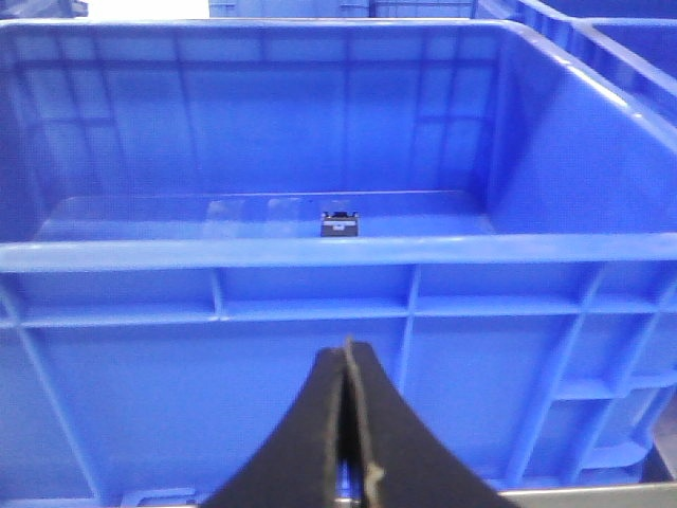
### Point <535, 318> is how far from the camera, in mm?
about 186mm

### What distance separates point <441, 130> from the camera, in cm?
about 44.6cm

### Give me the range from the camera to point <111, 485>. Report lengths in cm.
about 22.9cm

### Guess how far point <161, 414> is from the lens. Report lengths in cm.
about 20.7cm

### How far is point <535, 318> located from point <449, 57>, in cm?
about 28.5cm

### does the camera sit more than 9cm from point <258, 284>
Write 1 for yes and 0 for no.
1

